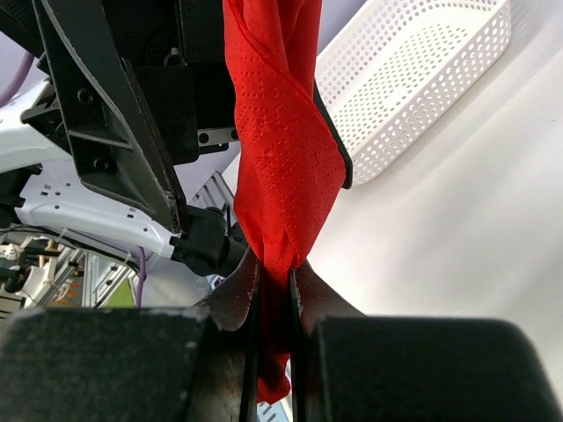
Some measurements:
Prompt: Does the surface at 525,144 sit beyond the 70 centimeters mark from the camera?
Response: No

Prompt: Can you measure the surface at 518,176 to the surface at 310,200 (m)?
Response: 0.350 meters

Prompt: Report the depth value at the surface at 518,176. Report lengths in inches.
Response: 14.2 inches

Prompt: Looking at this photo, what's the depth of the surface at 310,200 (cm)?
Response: 10.8 centimeters

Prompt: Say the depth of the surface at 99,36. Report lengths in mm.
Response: 124 millimeters

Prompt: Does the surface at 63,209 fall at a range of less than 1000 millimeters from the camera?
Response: Yes

